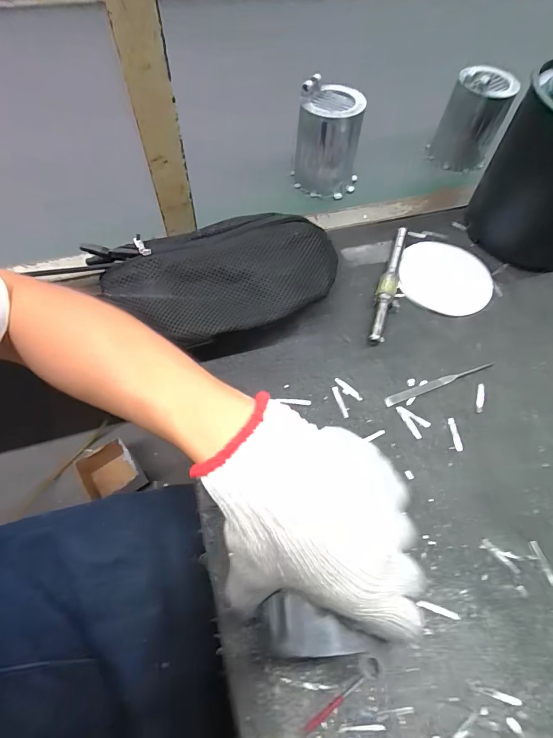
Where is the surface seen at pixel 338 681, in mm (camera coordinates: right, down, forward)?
(48, 242, 290)

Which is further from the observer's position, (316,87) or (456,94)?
(456,94)

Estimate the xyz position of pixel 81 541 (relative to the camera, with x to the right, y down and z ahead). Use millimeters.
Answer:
(-206, 182, 396)

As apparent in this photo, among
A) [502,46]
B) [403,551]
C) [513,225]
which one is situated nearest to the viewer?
[403,551]

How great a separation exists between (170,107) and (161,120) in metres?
0.018

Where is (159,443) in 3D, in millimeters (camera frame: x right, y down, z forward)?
(-355, 227, 1141)

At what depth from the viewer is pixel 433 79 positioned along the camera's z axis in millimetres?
1258

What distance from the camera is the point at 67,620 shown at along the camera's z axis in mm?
370

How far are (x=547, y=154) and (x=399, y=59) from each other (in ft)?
3.567

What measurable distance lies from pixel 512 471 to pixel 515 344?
159mm

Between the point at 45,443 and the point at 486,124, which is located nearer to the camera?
the point at 486,124

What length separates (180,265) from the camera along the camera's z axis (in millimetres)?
397

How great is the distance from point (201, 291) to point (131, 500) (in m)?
0.274

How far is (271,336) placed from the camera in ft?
1.390

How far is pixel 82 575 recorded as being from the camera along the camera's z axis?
37.8cm

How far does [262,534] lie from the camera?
0.198 meters

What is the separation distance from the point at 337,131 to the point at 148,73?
0.863 feet

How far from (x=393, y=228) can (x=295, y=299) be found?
0.754ft

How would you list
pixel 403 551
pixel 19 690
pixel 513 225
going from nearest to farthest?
pixel 403 551 < pixel 19 690 < pixel 513 225

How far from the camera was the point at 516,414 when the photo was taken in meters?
0.407

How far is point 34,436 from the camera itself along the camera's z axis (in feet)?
3.833

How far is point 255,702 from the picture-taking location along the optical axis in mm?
282

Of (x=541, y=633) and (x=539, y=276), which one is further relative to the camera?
(x=539, y=276)
